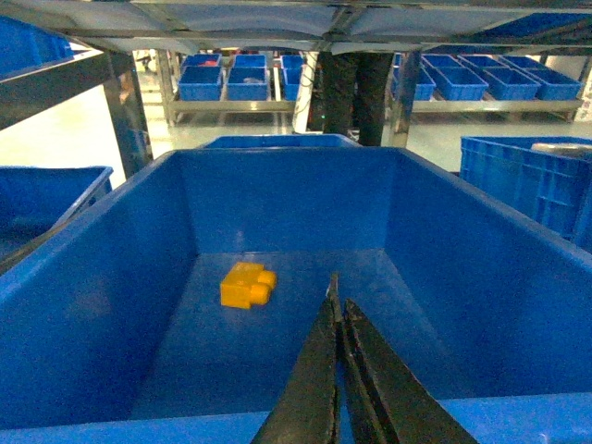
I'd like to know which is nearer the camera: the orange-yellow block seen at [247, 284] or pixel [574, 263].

pixel [574, 263]

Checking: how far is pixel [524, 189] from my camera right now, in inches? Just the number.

28.1

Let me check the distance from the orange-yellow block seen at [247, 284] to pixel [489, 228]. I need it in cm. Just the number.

27.7

